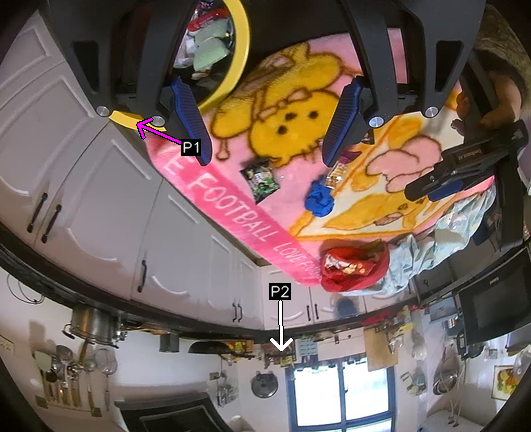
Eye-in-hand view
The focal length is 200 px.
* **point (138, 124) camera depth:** 26.5 centimetres
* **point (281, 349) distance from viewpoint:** 170.5 centimetres
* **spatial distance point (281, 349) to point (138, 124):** 211.4 centimetres
